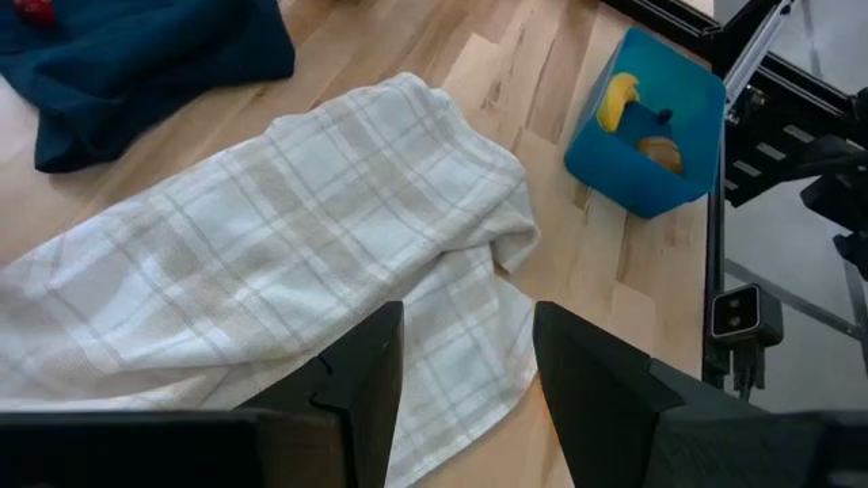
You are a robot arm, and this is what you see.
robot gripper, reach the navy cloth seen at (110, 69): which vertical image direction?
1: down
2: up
2: up

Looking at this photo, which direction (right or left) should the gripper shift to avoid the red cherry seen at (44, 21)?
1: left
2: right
2: right

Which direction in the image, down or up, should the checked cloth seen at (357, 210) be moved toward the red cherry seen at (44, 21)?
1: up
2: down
1: up

